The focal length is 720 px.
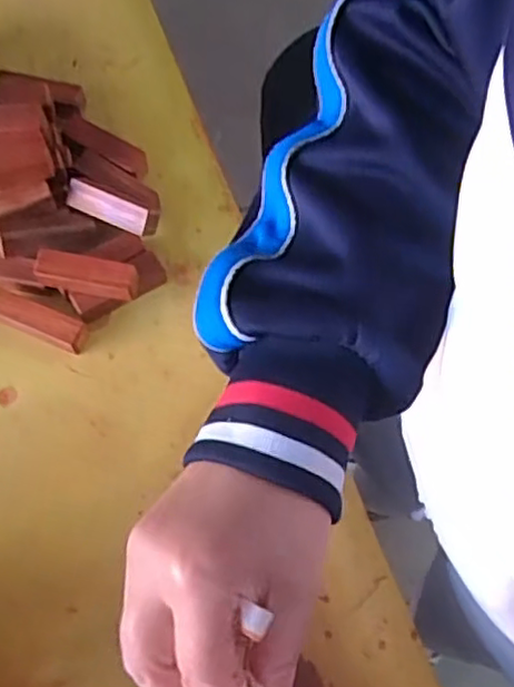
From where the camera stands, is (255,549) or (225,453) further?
(225,453)

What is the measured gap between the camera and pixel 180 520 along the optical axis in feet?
0.802

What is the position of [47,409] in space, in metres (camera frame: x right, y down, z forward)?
(-0.167, 0.054, 0.569)

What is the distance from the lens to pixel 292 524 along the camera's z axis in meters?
0.251

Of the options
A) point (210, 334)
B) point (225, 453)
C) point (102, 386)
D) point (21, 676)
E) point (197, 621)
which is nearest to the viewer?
point (197, 621)

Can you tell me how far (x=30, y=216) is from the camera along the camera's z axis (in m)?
0.596

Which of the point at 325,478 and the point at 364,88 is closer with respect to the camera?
the point at 325,478

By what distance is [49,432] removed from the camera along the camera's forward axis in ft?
1.842

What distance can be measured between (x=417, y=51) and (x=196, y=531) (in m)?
0.210

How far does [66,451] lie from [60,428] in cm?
2.0

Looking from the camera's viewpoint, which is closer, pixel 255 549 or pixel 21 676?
pixel 255 549

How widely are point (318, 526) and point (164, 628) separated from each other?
6.6 centimetres

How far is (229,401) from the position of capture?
0.282 m

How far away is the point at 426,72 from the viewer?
303 millimetres

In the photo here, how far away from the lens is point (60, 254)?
22.07 inches

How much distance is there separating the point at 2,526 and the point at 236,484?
0.352 m

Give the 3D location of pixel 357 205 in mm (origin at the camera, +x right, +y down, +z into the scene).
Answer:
(40, -54, 294)

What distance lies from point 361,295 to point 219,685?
152 mm

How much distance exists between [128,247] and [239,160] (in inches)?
35.59

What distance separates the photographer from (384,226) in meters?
0.288

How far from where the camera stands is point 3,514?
1.766 feet

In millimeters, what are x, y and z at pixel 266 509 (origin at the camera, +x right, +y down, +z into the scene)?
(3, 59, 246)

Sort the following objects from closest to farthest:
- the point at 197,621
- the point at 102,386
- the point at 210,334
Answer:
the point at 197,621 → the point at 210,334 → the point at 102,386
